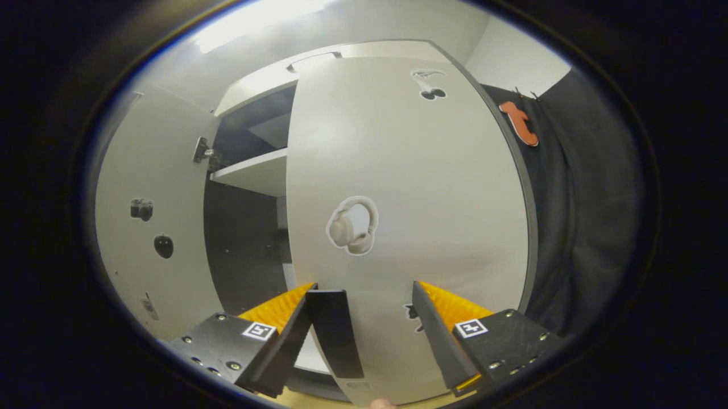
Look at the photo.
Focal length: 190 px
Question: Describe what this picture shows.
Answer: A fisheye view shows a two-jawed gripper in front of a pale cabinet with stickers on its doors, one door open to show shelves inside, and dark fabric to the right.

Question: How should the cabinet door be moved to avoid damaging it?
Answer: Swing it gently on its hinges.

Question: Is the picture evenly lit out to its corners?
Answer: No, the corners are black because the round fisheye view doesn't reach them.

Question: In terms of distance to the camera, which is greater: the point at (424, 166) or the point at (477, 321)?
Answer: point at (424, 166)

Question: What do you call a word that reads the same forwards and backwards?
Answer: A word like that is called a palindrome.

